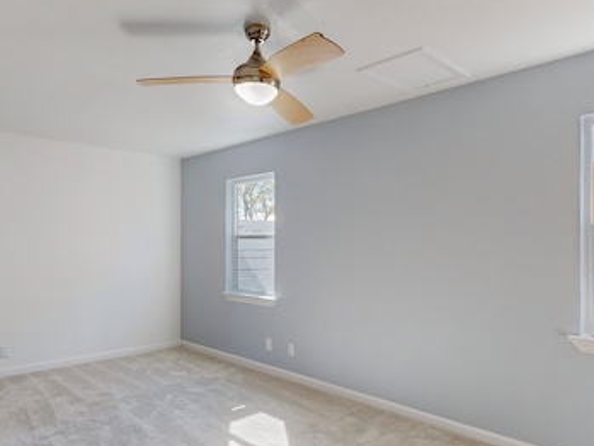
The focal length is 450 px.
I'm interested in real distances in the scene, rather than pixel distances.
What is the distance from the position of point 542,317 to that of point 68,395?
12.6 feet

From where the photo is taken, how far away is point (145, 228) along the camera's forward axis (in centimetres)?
571

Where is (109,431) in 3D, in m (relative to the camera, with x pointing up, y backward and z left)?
(-1.49, -3.19, 1.32)

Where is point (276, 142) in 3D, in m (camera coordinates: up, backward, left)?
(0.82, -4.72, 0.20)

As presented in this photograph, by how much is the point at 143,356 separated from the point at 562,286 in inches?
176

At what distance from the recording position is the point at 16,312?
4709 millimetres

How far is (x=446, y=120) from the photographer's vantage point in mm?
3312

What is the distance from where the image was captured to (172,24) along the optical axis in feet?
7.99

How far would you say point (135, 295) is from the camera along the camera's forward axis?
18.3 ft

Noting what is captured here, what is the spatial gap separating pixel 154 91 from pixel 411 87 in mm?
1882

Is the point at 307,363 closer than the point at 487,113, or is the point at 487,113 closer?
the point at 487,113

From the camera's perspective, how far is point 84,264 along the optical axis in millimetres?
5184

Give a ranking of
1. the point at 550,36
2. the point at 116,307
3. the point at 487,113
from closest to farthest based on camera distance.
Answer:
the point at 550,36 < the point at 487,113 < the point at 116,307

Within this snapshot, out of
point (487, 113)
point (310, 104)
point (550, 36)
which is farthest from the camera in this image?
point (310, 104)

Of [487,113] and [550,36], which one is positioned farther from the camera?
[487,113]

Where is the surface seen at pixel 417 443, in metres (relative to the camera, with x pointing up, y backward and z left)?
(-1.49, -2.95, -0.82)

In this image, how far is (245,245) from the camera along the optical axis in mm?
5174

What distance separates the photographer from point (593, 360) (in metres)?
2.54

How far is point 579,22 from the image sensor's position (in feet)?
7.71

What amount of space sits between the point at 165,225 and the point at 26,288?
1.71 metres

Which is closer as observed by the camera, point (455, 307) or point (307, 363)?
point (455, 307)

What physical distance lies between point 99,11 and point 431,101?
2.27 meters

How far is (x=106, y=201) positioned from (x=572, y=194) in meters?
4.72
